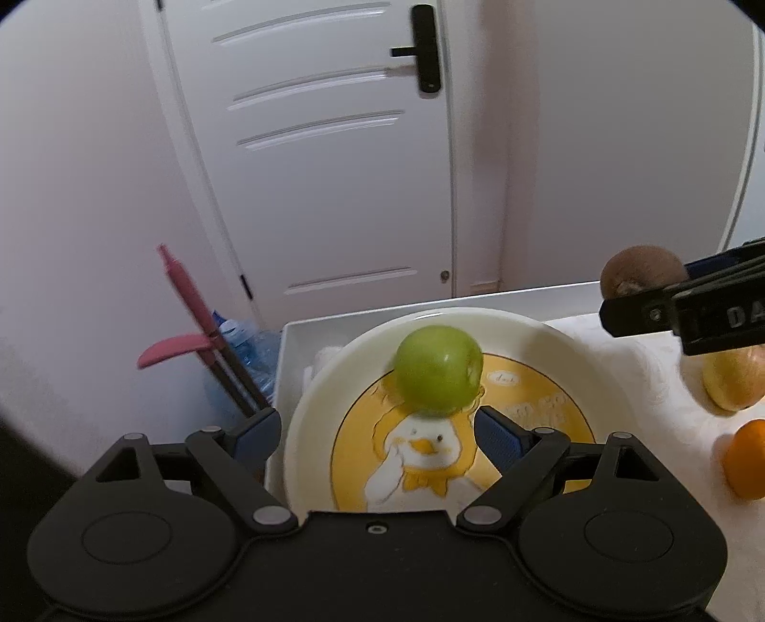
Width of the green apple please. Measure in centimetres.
5
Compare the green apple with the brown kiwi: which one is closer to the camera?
brown kiwi
